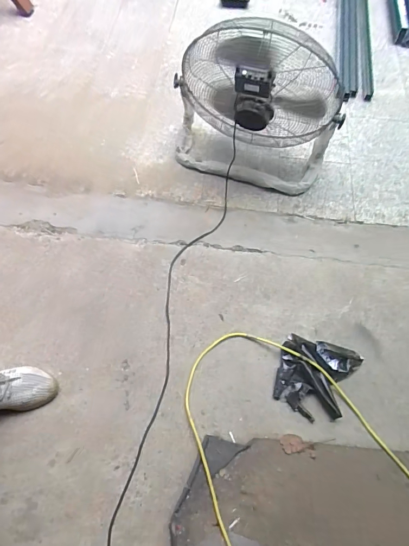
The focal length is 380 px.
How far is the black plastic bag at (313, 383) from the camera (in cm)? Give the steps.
Opposite edges: (284, 341), (361, 365)
Physical size ≈ 23.2 cm
Size in the image = √((361 − 284)² + (365 − 341)²) = 81 px
Depth = focal length × physical size ÷ size in the image = 380 × 23.2 ÷ 81 = 108.8 cm
